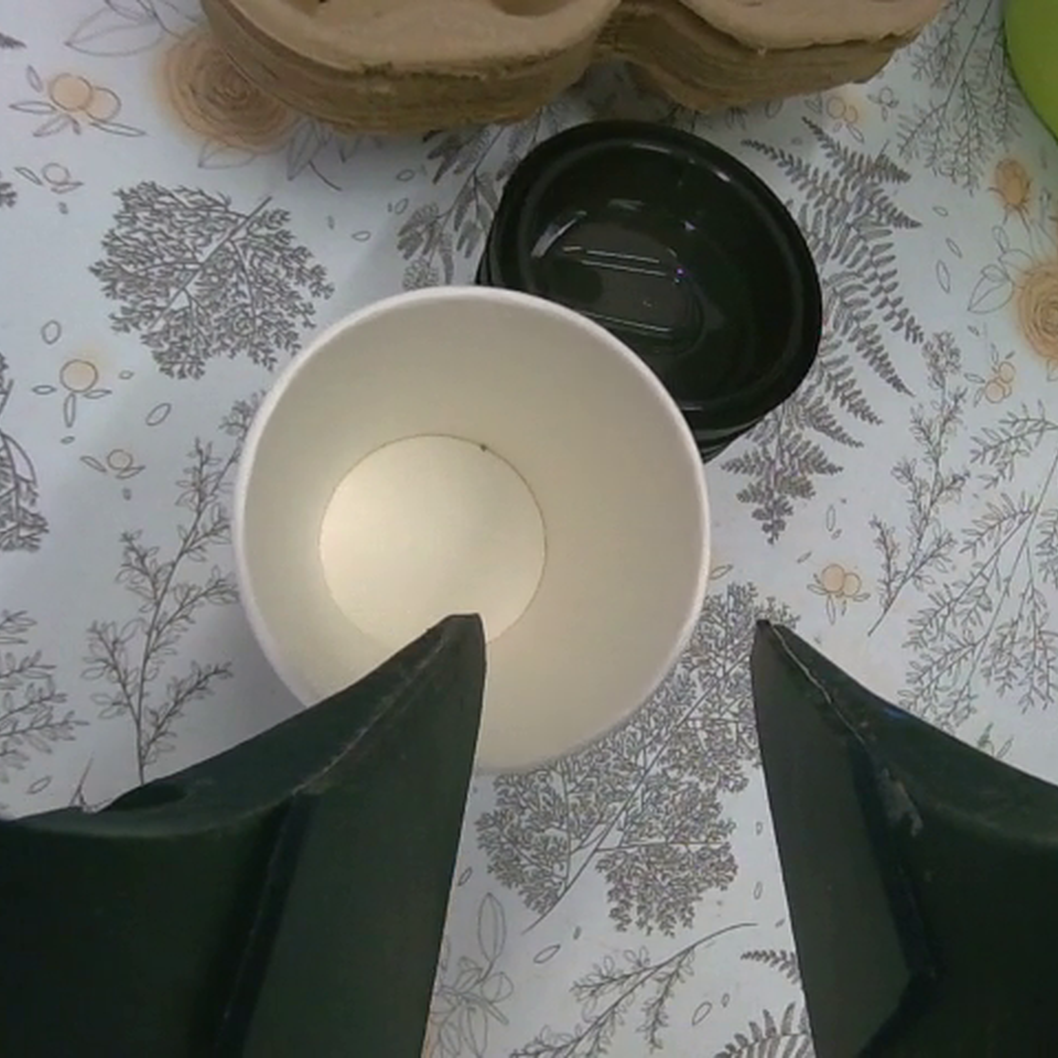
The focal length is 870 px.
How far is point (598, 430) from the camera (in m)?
0.19
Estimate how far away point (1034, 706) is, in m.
0.34
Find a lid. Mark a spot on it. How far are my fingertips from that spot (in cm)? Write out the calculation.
Where the fingertips would meet: at (616, 641), depth: about 14.9 cm
Lid: at (629, 221), depth: about 23.9 cm
Forward = object depth - fingertip depth = 23.9 - 14.9 = 9.0 cm
Right of the fingertips: about 0.3 cm
Down from the fingertips: about -10.5 cm
Straight-line distance = sqrt(forward^2 + right^2 + down^2) = sqrt(9.0^2 + 0.3^2 + (-10.5)^2) = 13.8 cm
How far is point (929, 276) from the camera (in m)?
0.33
